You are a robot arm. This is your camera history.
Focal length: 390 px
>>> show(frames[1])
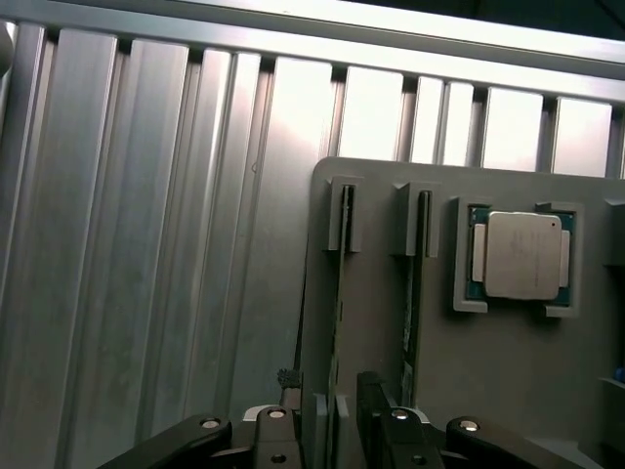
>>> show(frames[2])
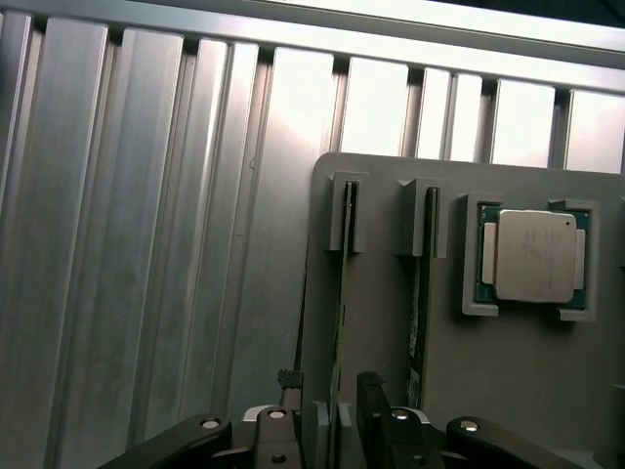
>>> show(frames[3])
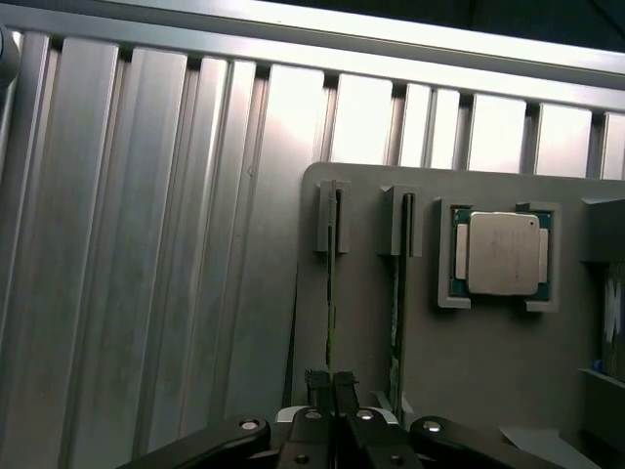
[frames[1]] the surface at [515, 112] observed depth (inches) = 8.4
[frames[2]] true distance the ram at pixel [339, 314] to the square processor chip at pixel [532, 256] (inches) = 3.7
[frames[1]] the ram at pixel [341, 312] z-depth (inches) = 7.3
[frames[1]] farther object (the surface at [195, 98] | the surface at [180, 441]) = surface at [195, 98]
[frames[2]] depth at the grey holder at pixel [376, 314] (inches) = 7.4
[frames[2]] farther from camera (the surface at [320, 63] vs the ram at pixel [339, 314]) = surface at [320, 63]
